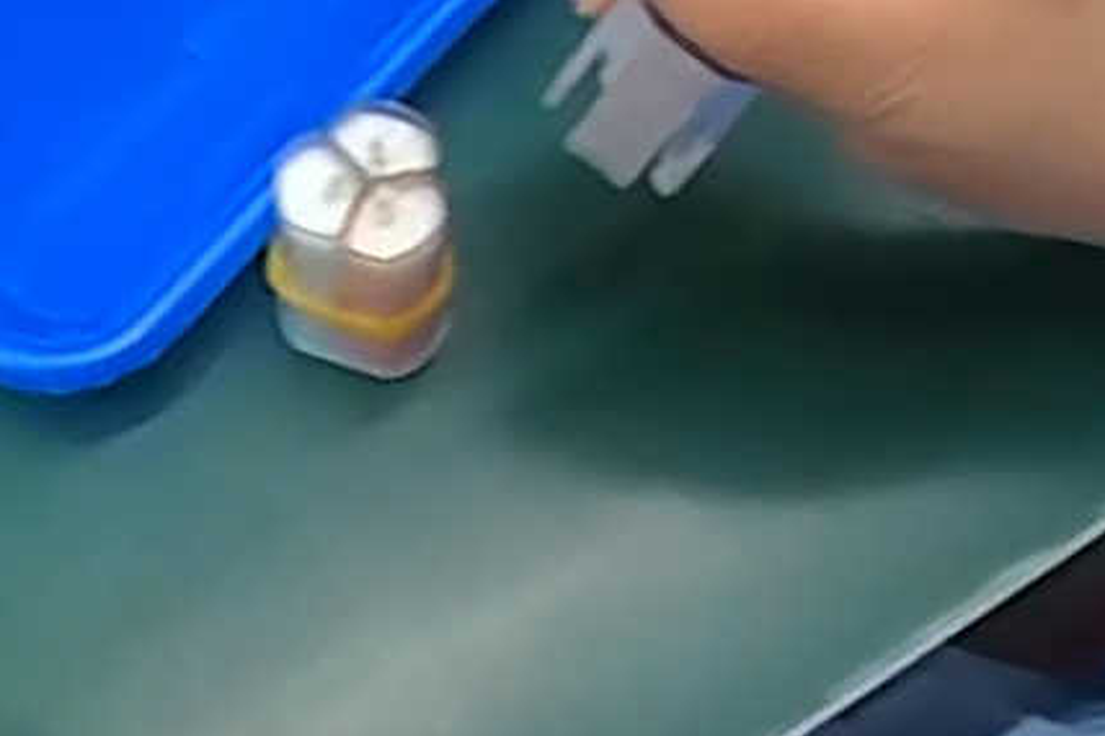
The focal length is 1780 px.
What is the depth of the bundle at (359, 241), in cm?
37.8
